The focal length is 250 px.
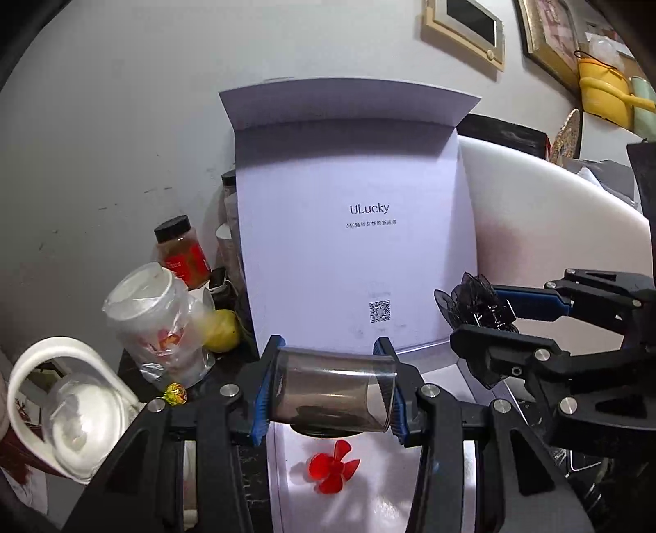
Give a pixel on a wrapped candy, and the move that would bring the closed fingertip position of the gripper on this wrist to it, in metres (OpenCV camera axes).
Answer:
(175,395), offset (-0.173, 0.100, 0.097)

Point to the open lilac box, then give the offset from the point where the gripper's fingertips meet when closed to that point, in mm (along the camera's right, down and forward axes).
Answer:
[353,254], offset (22, -54, 82)

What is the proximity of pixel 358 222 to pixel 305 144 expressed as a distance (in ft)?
0.28

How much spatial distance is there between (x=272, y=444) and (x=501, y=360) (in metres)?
0.18

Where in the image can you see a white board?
(545, 217)

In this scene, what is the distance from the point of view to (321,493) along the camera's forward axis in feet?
0.54

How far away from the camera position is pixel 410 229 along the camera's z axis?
0.21 meters

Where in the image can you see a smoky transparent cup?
(334,396)

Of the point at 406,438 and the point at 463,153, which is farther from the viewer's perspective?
the point at 463,153

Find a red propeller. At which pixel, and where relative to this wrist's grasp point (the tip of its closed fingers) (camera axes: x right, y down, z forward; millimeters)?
[333,472], offset (6, 128, 34)

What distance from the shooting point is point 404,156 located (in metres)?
0.21

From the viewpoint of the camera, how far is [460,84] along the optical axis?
1.100 feet

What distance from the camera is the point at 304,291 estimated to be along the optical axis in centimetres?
21.2

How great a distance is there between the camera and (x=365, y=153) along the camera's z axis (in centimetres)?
20.4

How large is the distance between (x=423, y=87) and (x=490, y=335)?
0.19 metres

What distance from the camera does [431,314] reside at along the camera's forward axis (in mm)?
227

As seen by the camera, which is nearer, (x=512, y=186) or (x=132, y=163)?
(x=512, y=186)

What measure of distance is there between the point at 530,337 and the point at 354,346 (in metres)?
0.16

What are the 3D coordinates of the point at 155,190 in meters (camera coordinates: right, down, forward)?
(-0.269, -0.136, 0.311)

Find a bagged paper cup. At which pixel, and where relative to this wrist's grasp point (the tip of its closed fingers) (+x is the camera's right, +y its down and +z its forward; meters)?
[160, 320], offset (-0.164, 0.008, 0.076)

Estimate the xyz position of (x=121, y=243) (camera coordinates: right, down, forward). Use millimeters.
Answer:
(-358, -59, 328)

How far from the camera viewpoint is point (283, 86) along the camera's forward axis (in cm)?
14.5

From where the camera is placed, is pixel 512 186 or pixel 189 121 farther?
pixel 189 121
